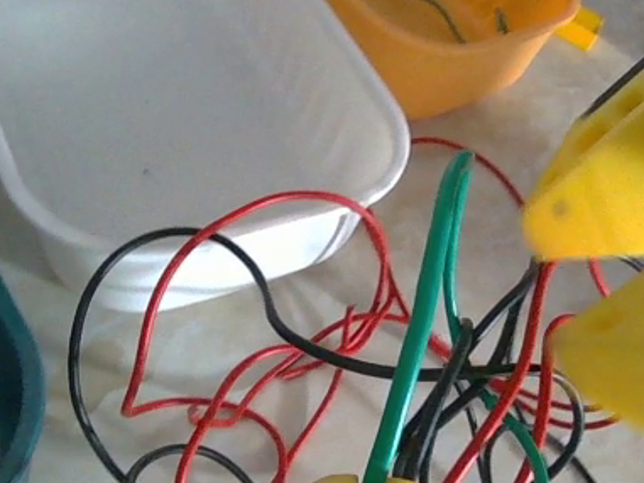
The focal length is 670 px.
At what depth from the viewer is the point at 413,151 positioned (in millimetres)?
382

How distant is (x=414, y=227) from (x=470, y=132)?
0.091 m

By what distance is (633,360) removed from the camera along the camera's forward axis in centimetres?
10.7

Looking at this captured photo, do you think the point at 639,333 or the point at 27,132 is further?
the point at 27,132

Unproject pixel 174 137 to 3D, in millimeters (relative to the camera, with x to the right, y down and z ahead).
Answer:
(-74, -52, 344)

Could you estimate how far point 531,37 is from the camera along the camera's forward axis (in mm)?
365

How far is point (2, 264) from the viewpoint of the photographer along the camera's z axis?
286 mm

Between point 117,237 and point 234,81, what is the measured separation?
0.397 ft

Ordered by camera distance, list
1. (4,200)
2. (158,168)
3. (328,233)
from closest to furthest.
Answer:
(328,233) < (4,200) < (158,168)

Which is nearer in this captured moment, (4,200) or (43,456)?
(43,456)

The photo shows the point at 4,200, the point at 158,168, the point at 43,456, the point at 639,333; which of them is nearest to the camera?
the point at 639,333

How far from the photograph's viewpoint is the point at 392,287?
0.319 meters

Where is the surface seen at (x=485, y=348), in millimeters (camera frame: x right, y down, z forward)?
(78, 51, 312)

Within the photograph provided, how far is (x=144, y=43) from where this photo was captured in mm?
379

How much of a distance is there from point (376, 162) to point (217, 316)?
9.8 cm

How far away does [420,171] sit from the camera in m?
0.373

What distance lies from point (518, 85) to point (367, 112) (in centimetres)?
17.8

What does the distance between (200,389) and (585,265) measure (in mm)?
220

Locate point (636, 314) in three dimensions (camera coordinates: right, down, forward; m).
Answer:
(0.054, 0.013, 0.110)

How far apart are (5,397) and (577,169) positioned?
0.689ft

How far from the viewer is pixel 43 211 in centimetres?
22.8

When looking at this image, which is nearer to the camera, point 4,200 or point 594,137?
point 594,137

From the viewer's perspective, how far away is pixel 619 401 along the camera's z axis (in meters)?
0.117
